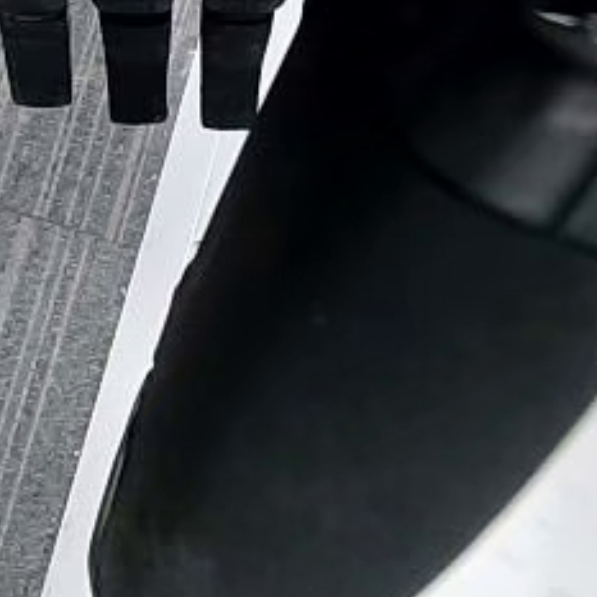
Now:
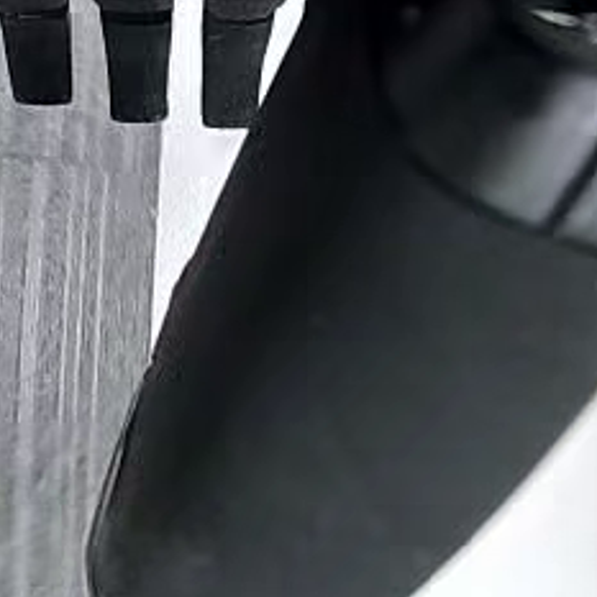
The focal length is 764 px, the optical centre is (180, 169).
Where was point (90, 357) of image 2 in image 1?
[30, 419]
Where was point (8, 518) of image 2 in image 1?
out of view
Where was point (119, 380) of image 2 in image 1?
[52, 447]
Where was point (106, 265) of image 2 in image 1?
[67, 330]
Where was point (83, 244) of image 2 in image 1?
[49, 306]
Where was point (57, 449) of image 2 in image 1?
out of view
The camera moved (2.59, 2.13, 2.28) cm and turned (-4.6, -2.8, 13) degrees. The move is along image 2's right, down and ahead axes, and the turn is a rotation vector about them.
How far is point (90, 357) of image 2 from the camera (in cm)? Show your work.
In image 1: (30, 419)
Lens distortion: small
With the camera's turn undone = (30, 419) rotated by (4.6, 2.8, -13) degrees = (122, 374)
Disparity in x = 122 - 90 = 32 px
Pixels from centre = 122 - 180 = -58 px
Depth = (focal length * move right - pixels from centre * move ahead) / disparity = (764 * 2.59 - (-58) * 2.28) / 32 = (1978.76 - (-132.24)) / 32 = 2111 / 32 = 66.0 cm
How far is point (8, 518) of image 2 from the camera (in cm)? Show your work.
In image 1: out of view, so can't triangulate
Depth by eye ≈ 62.4 cm
